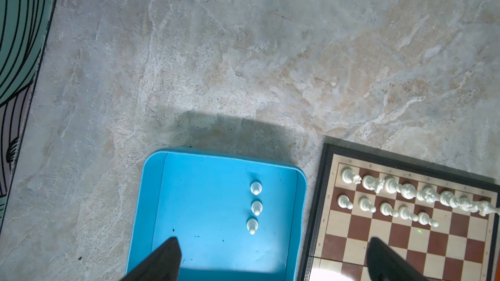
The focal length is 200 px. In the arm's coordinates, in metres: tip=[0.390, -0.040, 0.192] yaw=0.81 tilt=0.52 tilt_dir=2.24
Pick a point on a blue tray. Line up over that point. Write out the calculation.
Blue tray: at (195, 199)
Spot straight below the gripper: (260, 180)
Offset right in the image ≈ -0.090 m
Offset up in the image ≈ -0.022 m
Image right, in the arm's axes = (cos(yaw), sin(yaw)) = (cos(0.81), sin(0.81)) = (0.689, 0.724)
Image up, in the arm's axes = (-sin(yaw), cos(yaw)) = (-0.724, 0.689)
Move = offset right × image right + offset up × image up = -0.090 × (0.689, 0.724) + (-0.022) × (-0.724, 0.689) = (-0.046, -0.080) m
Goal = tip + move = (0.390, -0.040) + (-0.046, -0.080) = (0.344, -0.120) m
Distance to move = √((-0.046)² + (-0.080)²) = 0.092 m
Lined up before moving (within 0.02 m)? 0.092 ≥ 0.02, so no
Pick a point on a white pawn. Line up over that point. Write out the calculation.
White pawn: at (343, 202)
Spot straight below the gripper: (260, 180)
Offset right in the image ≈ 0.110 m
Offset up in the image ≈ -0.027 m
Image right, in the arm's axes = (cos(yaw), sin(yaw)) = (cos(0.81), sin(0.81)) = (0.689, 0.724)
Image up, in the arm's axes = (-sin(yaw), cos(yaw)) = (-0.724, 0.689)
Move = offset right × image right + offset up × image up = 0.110 × (0.689, 0.724) + (-0.027) × (-0.724, 0.689) = (0.095, 0.061) m
Goal = tip + move = (0.390, -0.040) + (0.095, 0.061) = (0.485, 0.021) m
Distance to move = √(0.095² + 0.061²) = 0.113 m
Lined up before moving (within 0.02 m)? 0.113 ≥ 0.02, so no
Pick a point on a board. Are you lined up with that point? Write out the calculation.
Board: at (449, 251)
Spot straight below the gripper: (260, 180)
Offset right in the image ≈ 0.278 m
Offset up in the image ≈ -0.103 m
Image right, in the arm's axes = (cos(yaw), sin(yaw)) = (cos(0.81), sin(0.81)) = (0.689, 0.724)
Image up, in the arm's axes = (-sin(yaw), cos(yaw)) = (-0.724, 0.689)
Move = offset right × image right + offset up × image up = 0.278 × (0.689, 0.724) + (-0.103) × (-0.724, 0.689) = (0.266, 0.130) m
Goal = tip + move = (0.390, -0.040) + (0.266, 0.130) = (0.656, 0.090) m
Distance to move = √(0.266² + 0.130²) = 0.296 m
Lined up (within 0.02 m)? 0.296 ≥ 0.02, so no
